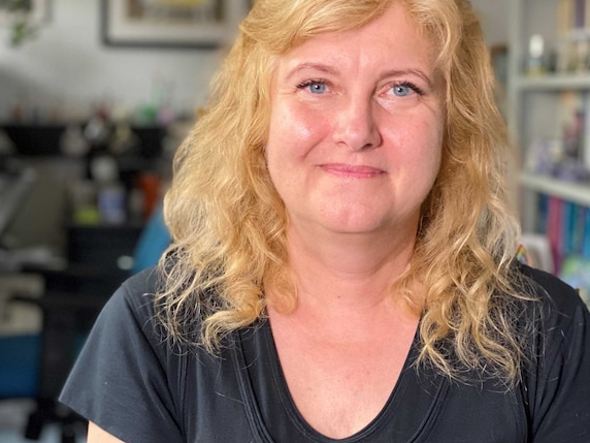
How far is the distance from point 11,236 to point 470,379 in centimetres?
317

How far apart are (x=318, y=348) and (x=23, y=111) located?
4.70 m

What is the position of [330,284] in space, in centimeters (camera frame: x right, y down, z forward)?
(4, 8, 136)

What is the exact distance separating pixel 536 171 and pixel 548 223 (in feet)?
0.64

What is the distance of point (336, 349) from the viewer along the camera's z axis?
4.37 feet

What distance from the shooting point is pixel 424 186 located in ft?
4.23

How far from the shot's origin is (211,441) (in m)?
1.24

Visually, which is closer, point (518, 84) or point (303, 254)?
point (303, 254)

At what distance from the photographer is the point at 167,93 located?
19.3 ft

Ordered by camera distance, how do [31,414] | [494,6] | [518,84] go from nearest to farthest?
[31,414]
[518,84]
[494,6]

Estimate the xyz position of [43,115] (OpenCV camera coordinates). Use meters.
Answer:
(-1.29, -0.55, 5.76)

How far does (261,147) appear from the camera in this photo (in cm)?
140

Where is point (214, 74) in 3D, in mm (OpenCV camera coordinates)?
(-107, -193, 1485)

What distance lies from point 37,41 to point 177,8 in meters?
0.74

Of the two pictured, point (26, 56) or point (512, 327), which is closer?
point (512, 327)

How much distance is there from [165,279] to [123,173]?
4505 mm

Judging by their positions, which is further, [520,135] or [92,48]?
[92,48]

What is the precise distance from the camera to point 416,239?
142cm

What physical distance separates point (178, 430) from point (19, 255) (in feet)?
12.7

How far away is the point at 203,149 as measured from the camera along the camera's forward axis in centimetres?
146

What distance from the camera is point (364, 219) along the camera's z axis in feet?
4.21

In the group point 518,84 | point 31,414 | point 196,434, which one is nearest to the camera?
point 196,434

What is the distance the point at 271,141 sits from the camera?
132 cm
